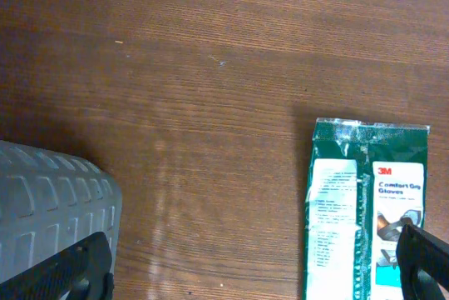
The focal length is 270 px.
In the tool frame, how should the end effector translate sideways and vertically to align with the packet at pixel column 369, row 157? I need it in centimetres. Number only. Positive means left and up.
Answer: (-13.7, -6.7)
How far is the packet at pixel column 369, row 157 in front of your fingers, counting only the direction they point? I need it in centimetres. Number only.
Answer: 19.7
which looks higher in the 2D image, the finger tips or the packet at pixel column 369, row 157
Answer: the packet at pixel column 369, row 157
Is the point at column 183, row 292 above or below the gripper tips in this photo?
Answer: below
